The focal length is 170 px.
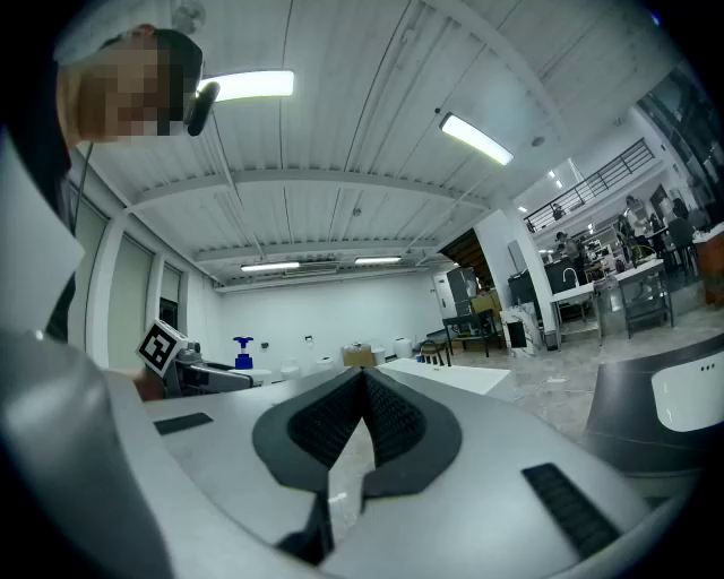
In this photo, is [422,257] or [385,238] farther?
[422,257]

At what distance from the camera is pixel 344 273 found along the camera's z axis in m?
4.846

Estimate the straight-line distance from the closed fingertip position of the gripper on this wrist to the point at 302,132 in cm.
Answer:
203.1

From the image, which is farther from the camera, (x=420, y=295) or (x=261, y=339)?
(x=420, y=295)

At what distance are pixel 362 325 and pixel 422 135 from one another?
4.450 metres

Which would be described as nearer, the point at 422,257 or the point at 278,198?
the point at 278,198

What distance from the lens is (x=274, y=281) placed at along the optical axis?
408.2cm

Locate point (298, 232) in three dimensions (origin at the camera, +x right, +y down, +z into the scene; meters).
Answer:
(-1.197, -0.943, 2.988)

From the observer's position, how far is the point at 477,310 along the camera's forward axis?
130.11 inches

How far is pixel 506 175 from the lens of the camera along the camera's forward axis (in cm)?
219.8

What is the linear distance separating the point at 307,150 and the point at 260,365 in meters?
4.647

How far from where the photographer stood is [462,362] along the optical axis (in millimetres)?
2893

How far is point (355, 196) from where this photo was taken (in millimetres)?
2402

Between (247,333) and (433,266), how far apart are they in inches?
246.10

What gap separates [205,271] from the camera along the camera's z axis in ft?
9.826

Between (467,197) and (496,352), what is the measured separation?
3.037 m

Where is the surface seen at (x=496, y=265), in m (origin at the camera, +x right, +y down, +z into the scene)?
(2.931, -0.398, 3.199)

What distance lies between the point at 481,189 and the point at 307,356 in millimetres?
5444

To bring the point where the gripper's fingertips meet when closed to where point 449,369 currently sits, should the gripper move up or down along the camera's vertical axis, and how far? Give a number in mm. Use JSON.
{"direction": "down", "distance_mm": 757}

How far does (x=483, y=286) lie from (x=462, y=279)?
2.085 meters

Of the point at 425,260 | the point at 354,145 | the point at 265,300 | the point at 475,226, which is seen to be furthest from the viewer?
the point at 425,260

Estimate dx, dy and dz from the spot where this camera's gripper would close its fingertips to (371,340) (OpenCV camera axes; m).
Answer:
(0.263, 1.614, 4.674)

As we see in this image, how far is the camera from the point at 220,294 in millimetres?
3842

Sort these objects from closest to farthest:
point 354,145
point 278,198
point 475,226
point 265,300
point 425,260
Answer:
point 354,145
point 278,198
point 475,226
point 265,300
point 425,260

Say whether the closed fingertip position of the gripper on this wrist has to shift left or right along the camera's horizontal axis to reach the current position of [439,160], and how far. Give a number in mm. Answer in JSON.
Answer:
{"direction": "right", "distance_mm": 1042}

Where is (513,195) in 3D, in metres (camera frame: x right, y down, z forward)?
(2.740, -1.611, 2.314)

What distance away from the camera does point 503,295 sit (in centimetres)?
298.5
